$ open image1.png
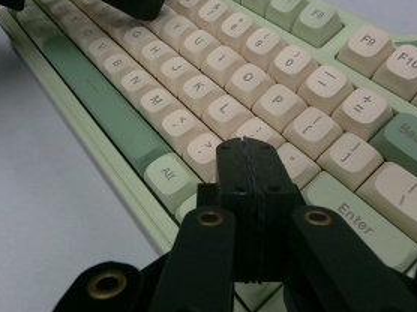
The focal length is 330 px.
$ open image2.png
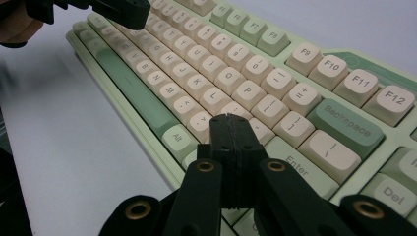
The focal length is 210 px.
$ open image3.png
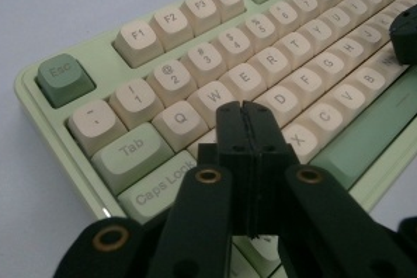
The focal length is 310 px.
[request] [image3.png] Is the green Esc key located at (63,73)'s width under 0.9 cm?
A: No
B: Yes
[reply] A
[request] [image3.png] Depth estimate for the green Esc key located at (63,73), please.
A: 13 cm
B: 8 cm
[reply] A
